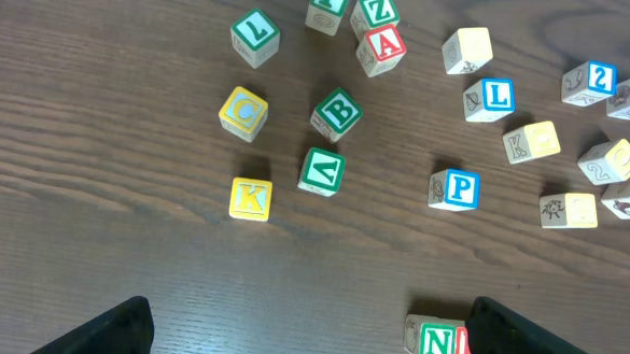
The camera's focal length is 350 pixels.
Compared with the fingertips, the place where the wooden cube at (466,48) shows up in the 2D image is higher.
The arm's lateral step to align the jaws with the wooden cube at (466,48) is 142 millimetres to the right.
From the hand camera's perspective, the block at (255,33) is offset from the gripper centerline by 64 millimetres up.
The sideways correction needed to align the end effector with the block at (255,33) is 42 millimetres to the left.
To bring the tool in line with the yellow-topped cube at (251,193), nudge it left.
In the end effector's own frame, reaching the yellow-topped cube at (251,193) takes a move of 42 millimetres to the left, 46 millimetres down and 171 millimetres forward.
